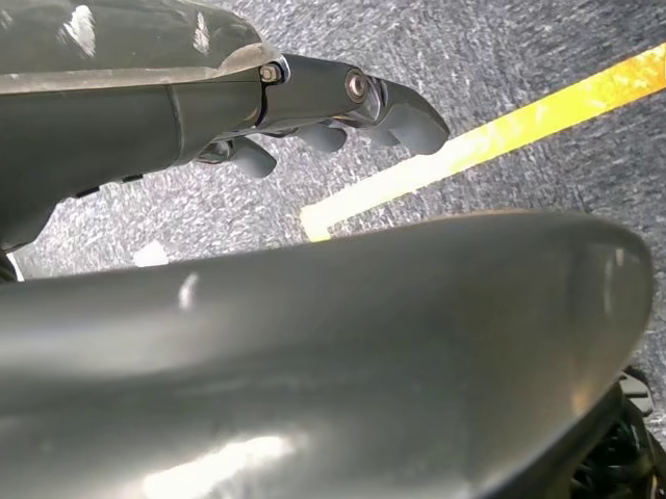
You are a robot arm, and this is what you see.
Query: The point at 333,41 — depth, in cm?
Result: It's roughly 71.4 centimetres from the lens.
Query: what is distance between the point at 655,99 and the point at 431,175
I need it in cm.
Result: They're about 28.4 centimetres apart.
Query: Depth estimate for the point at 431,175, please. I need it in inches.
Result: Approximately 27.0 inches.
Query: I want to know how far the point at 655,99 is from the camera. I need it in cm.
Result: 52.9 centimetres from the camera.
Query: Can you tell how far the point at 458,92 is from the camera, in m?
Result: The depth is 0.637 metres.
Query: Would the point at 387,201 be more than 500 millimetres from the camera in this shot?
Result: Yes
